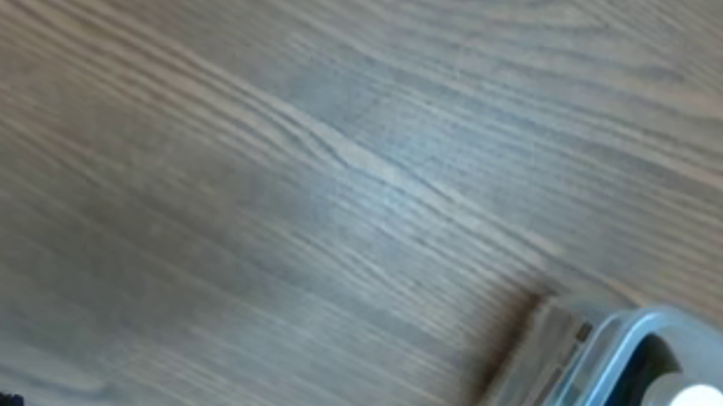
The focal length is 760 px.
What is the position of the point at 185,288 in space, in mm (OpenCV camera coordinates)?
(-86, 41, 377)

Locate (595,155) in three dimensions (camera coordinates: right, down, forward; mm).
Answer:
(128, -26, 409)

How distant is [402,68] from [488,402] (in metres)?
0.18

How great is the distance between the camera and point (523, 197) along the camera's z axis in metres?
0.40

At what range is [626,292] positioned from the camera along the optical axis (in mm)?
417

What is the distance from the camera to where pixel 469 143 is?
39.6cm

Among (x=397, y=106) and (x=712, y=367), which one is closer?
(x=397, y=106)

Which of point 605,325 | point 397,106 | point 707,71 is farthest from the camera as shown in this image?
point 707,71

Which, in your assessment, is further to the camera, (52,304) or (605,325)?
(52,304)

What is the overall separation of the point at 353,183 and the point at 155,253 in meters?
0.10

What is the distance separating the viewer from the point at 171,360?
1.241 ft

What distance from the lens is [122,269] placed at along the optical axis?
371 millimetres

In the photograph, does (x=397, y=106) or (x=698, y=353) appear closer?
(x=397, y=106)

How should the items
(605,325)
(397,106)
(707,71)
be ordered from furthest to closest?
(707,71), (397,106), (605,325)

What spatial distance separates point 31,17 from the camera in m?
0.36

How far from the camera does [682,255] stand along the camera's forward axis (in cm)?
42.2

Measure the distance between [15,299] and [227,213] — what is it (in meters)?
0.11

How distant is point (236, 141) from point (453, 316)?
14.4cm

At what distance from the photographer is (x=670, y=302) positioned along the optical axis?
42.3 cm

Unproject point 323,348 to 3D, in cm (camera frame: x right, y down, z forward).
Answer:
(-1.9, 7.4, 39.1)

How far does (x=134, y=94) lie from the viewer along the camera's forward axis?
14.43 inches

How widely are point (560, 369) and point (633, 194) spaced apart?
0.12 metres

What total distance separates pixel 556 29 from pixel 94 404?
0.30 metres
